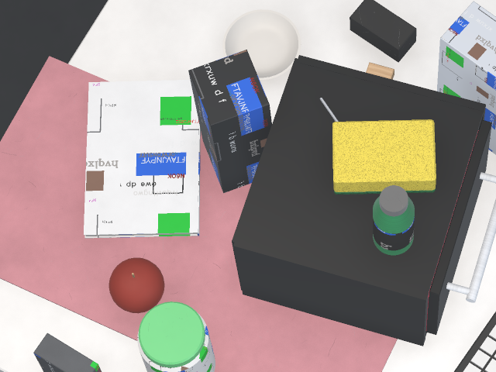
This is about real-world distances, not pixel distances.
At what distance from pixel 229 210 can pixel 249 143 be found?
125mm

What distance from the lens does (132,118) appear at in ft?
7.97

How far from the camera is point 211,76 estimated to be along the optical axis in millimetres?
2234

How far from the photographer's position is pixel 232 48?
2.46 m

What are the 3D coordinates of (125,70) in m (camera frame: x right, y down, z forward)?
(-0.152, -0.142, 2.471)

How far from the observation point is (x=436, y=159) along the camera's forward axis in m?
2.22

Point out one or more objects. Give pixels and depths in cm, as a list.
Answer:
- book (142,160): 240.9 cm
- bottle (393,221): 210.0 cm

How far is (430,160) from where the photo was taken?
218.0cm

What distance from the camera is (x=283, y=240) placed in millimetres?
2196

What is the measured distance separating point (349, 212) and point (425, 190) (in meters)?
0.09

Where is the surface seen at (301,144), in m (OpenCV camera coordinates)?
(0.060, -0.046, 2.238)

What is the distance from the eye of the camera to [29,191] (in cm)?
241.5

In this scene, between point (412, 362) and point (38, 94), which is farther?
point (38, 94)

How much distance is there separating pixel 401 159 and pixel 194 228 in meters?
0.31

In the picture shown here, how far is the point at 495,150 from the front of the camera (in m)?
2.39

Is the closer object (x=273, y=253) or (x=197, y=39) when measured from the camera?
(x=273, y=253)

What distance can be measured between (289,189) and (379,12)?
329 millimetres
